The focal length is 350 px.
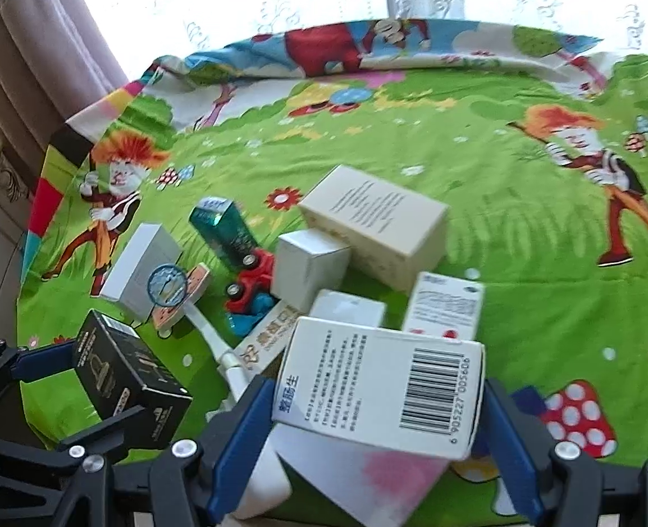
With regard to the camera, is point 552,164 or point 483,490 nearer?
point 483,490

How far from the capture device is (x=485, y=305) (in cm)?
22.1

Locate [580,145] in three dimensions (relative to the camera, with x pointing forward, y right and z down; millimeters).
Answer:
(294, 280, -141)

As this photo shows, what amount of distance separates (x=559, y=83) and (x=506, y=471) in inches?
21.23

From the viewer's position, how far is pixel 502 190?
10.93 inches

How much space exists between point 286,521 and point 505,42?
657 millimetres

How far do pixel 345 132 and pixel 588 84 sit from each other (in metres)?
0.375

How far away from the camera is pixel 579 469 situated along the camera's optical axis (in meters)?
0.052

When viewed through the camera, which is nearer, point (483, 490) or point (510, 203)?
point (483, 490)

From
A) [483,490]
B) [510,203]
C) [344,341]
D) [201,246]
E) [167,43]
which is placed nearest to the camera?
[344,341]

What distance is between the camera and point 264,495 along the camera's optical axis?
0.470 feet

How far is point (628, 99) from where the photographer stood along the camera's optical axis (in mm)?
271

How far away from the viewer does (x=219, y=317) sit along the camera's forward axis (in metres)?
0.269

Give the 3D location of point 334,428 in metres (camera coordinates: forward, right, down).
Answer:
(0.101, 0.002, 0.052)

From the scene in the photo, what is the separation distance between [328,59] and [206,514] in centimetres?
55.9

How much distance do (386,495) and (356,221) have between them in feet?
0.538

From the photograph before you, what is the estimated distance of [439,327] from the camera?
7.16 inches

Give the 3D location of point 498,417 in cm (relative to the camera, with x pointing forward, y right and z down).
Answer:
(8.4, 5.0, 4.4)

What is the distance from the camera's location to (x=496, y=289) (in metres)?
0.226

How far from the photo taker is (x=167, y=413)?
152mm

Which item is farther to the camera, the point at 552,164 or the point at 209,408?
the point at 552,164

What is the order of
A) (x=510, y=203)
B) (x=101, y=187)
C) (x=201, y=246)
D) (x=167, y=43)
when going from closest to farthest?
(x=510, y=203)
(x=201, y=246)
(x=101, y=187)
(x=167, y=43)
